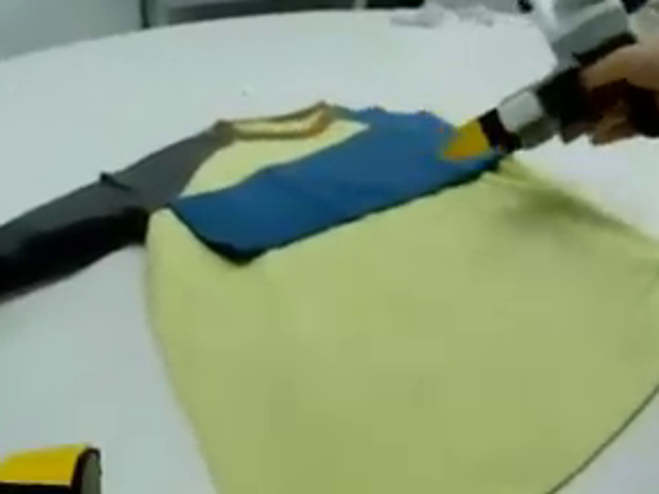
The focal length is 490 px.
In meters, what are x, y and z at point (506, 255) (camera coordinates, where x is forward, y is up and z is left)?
(0.324, -0.006, -0.123)

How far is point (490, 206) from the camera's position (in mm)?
374

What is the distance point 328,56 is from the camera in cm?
77.6

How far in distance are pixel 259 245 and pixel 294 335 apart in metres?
0.081

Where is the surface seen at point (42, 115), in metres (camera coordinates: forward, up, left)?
(0.545, 0.165, 0.383)

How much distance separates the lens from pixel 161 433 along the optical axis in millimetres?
209

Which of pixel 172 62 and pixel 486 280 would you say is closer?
pixel 486 280

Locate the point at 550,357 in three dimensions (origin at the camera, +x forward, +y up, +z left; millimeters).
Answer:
(246, -63, -121)

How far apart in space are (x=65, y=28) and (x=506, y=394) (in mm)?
2728

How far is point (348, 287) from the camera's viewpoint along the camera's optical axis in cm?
29.4

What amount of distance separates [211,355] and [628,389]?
227mm

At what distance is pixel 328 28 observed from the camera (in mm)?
987

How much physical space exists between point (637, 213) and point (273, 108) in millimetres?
410

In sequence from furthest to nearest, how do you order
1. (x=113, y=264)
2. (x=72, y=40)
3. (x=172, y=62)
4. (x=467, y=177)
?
(x=72, y=40), (x=172, y=62), (x=467, y=177), (x=113, y=264)

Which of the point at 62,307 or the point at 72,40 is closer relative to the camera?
the point at 62,307

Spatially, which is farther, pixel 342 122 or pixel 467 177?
pixel 342 122

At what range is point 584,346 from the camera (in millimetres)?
252

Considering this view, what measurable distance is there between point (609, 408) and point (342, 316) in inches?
6.20

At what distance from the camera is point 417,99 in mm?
603

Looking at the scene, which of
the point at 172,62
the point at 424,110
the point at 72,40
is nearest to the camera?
the point at 424,110

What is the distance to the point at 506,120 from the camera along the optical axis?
355mm

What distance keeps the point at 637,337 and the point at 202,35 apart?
94.8cm

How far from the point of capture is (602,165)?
46.3 cm
